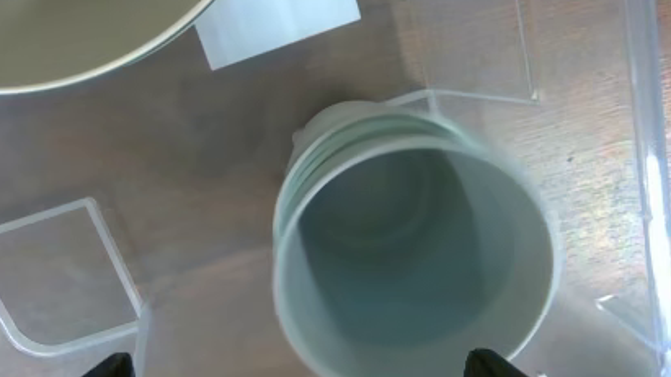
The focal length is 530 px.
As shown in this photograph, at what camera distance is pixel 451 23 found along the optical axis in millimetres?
252

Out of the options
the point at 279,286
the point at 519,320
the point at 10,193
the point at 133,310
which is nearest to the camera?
the point at 279,286

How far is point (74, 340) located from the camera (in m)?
0.275

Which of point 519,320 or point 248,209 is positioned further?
point 248,209

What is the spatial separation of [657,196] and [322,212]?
0.190m

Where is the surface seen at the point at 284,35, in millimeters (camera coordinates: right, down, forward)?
(-23, -69, 237)

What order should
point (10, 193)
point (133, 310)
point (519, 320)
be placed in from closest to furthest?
point (519, 320), point (10, 193), point (133, 310)

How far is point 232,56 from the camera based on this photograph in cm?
23.8

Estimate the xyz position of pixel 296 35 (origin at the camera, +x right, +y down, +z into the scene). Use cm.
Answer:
(-1.8, -6.9, 23.8)

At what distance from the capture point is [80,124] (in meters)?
0.241

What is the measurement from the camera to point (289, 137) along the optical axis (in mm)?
257

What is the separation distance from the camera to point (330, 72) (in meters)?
0.250

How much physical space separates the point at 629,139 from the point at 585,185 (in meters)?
0.032

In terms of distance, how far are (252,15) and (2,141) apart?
13.0cm

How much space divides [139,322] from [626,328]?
282mm

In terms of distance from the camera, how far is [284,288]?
13.8cm

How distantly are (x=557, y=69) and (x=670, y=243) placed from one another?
0.128 meters

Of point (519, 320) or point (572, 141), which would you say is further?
point (572, 141)

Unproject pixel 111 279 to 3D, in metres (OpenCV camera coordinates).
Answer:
(-0.116, 0.047, 0.267)

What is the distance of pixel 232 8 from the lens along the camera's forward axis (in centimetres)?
23.0

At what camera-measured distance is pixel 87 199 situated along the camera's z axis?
25.2cm

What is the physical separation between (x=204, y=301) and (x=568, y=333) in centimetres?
21.2
